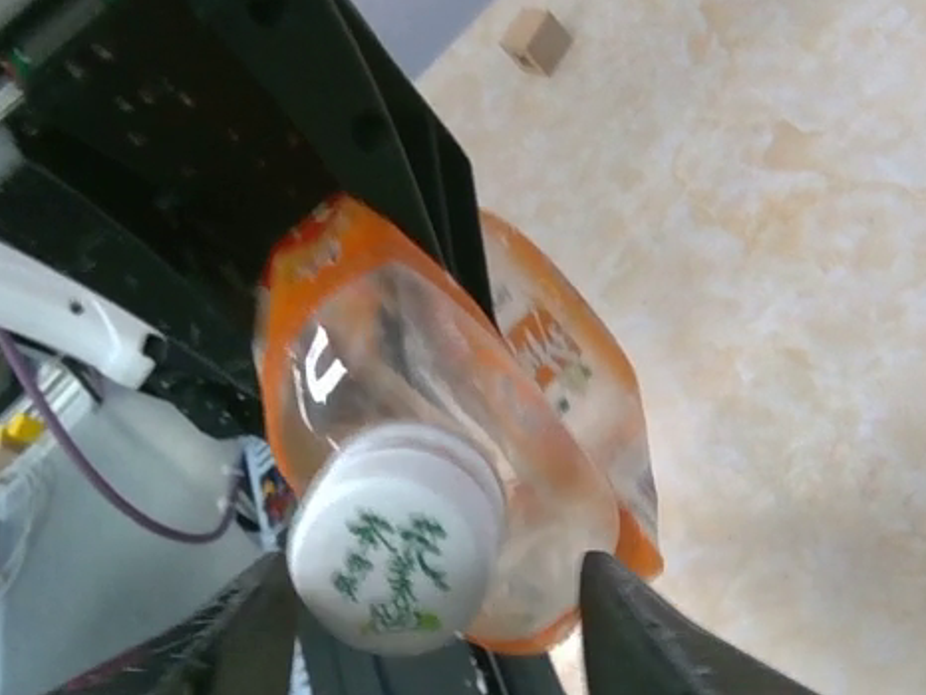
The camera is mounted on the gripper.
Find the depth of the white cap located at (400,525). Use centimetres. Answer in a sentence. The camera is separated from the white cap located at (400,525) by 12.1 cm.
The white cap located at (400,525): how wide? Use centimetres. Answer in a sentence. The white cap located at (400,525) is approximately 2.9 cm in width.
